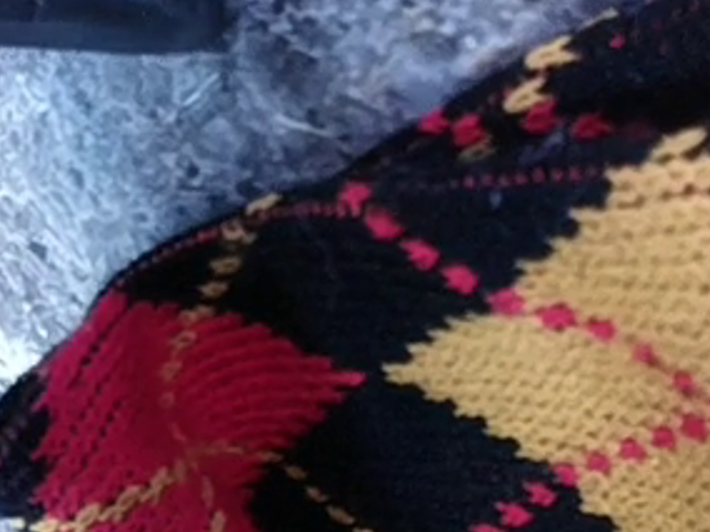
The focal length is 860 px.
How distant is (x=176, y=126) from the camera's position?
0.09 meters

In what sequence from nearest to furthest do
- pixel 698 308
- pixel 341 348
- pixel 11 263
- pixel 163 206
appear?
pixel 698 308 → pixel 341 348 → pixel 163 206 → pixel 11 263

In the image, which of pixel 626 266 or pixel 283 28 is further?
pixel 283 28

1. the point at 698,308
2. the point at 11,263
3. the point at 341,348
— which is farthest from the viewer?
the point at 11,263

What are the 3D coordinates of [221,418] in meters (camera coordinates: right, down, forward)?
(-0.013, 0.015, 0.081)

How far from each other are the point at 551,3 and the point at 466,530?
1.73 inches

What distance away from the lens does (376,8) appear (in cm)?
7.1

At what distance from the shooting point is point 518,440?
6.5 cm

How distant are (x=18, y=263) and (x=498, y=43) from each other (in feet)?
0.28

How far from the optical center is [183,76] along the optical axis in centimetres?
8.8

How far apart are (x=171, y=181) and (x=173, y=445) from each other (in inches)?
1.26

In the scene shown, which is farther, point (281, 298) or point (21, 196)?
point (21, 196)

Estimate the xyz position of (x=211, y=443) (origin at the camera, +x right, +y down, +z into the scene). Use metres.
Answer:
(-0.014, 0.017, 0.081)

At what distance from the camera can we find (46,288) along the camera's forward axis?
11.8cm

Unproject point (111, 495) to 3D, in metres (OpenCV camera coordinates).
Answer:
(-0.020, 0.019, 0.068)

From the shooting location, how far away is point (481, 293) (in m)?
0.06

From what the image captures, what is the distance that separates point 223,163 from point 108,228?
0.02 meters

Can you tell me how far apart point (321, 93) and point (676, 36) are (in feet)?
0.12

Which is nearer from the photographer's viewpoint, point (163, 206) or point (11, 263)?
point (163, 206)

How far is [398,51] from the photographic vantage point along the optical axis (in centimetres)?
7.1

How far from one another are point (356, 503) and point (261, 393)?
0.55 inches

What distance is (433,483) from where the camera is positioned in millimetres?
72

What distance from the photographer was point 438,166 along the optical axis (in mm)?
64
